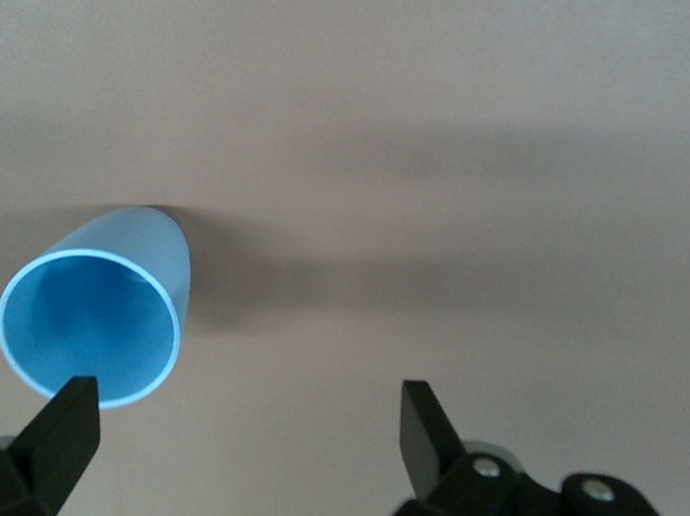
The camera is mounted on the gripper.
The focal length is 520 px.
Q: what's the side-to-side gap from the fingers to the light-blue cup
Answer in cm. A rough figure will do.
A: 10 cm left
Q: Can you tell how far the light-blue cup is from the camera in cm? A rough figure will do.
A: About 30 cm
